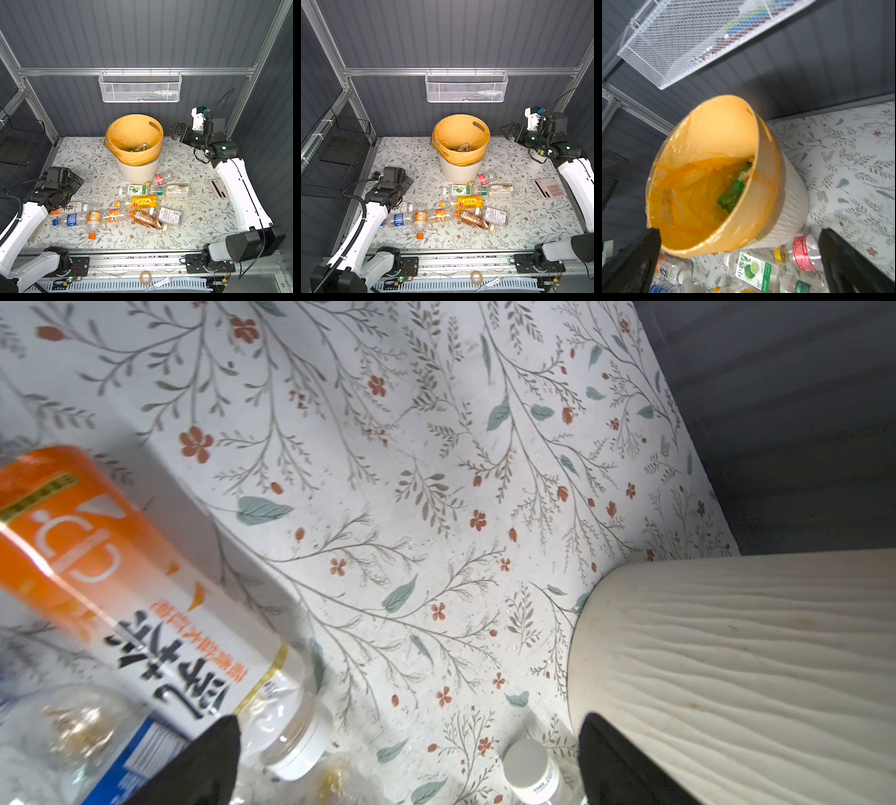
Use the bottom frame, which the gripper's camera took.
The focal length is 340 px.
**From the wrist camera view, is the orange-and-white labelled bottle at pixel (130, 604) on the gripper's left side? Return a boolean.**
True

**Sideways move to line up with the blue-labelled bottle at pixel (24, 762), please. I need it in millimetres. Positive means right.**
-186

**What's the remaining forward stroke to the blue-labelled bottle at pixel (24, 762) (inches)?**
1.8

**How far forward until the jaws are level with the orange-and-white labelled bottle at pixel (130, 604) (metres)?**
0.060

